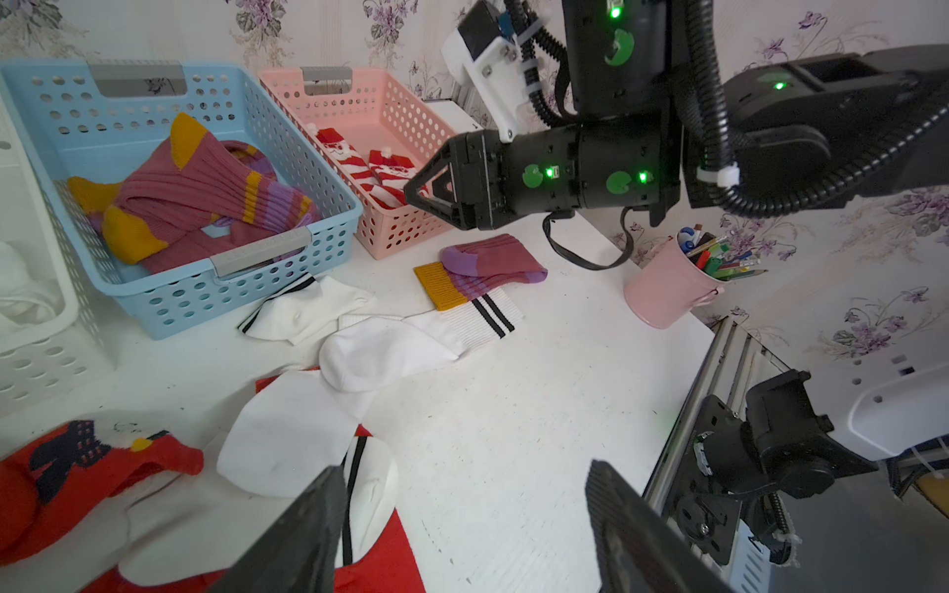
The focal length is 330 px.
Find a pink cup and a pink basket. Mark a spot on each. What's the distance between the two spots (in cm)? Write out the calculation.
Pink cup: pixel (670, 287), depth ≈ 48.4 cm
Pink basket: pixel (380, 116), depth ≈ 60.4 cm
Difference across the image ≈ 53.9 cm
Depth difference = 60.4 - 48.4 = 12.0 cm
Distance = sqrt(difference across the image^2 + depth difference^2) = sqrt(53.9^2 + 12.0^2) = 55.2 cm
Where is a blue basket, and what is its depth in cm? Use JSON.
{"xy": [90, 134], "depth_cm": 37.3}
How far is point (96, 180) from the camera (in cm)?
36.0
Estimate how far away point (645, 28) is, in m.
0.164
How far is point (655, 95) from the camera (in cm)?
17.9
